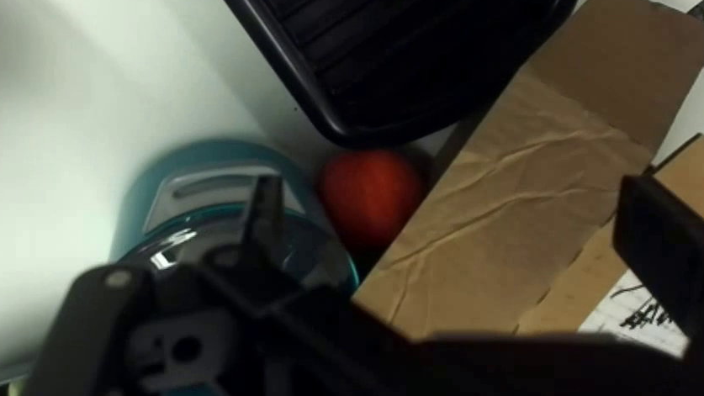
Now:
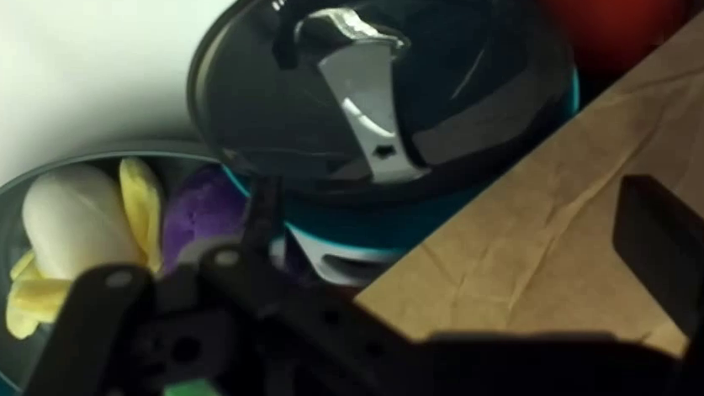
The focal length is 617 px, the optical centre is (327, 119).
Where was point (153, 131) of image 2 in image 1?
[36, 350]
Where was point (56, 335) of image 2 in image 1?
on the gripper
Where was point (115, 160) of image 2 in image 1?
[4, 385]
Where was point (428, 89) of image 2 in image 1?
hidden
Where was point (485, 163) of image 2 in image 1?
hidden
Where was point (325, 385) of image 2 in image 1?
on the gripper
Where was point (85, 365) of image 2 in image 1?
on the gripper
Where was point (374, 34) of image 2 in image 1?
hidden
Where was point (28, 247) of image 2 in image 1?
out of view
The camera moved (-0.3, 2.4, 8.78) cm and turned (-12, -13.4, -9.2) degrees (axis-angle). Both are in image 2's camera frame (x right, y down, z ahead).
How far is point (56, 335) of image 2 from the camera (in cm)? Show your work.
Match in image 1: it moves with the camera, so can't triangulate
Depth by eye ≈ 9.4 cm
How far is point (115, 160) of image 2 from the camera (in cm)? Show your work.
Match in image 1: (4, 385)
Lens distortion: small
Without the rotation = (4, 385) rotated by (12, 13.4, 9.2) degrees = (160, 191)
Parallax in x = 160 - 115 = 45 px
Pixels from centre = 160 - 327 = -167 px
Depth = (focal length * move right - pixels from centre * move ahead) / parallax = (617 * (-0.3) - (-167) * 8.78) / 45 = (-185.1 - (-1466.26)) / 45 = 1281.16 / 45 = 28.5 cm
